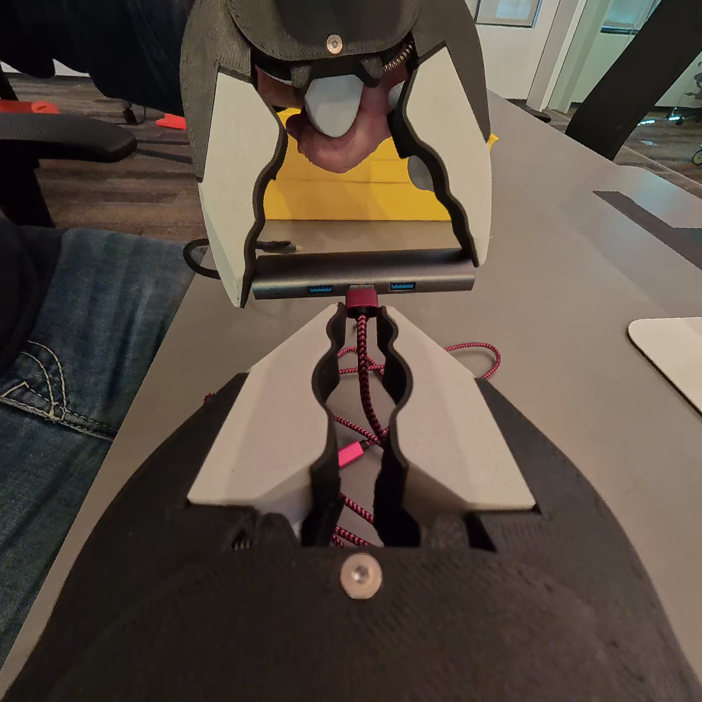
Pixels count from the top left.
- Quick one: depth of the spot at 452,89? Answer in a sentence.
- The range from the camera to the spot at 452,89 is 0.137 m.
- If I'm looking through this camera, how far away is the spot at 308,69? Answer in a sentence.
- The camera sees the spot at 308,69 at a depth of 0.129 m.
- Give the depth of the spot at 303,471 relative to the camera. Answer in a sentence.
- Seen from the camera, the spot at 303,471 lies at a depth of 0.069 m.
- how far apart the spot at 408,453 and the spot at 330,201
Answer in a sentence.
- Between the spot at 408,453 and the spot at 330,201, the distance is 0.403 m.
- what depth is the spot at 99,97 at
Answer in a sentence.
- The depth at the spot at 99,97 is 3.418 m.
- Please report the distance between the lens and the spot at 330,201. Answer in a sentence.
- By my estimate, the spot at 330,201 is 0.416 m from the camera.
